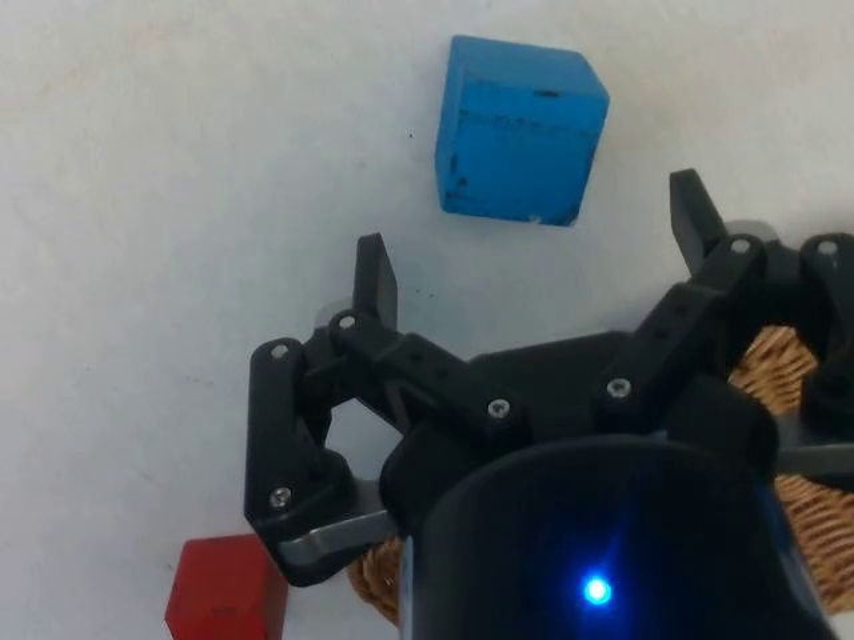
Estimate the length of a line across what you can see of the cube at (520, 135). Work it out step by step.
Physical size: about 6.6 cm
Edge pixels: (508, 220), (533, 45)
Size in pixels = sqrt((533 - 508)^2 + (220 - 45)^2) = 177 px
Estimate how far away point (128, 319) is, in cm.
36.8
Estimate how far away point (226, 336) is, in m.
0.375
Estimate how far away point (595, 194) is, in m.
0.341
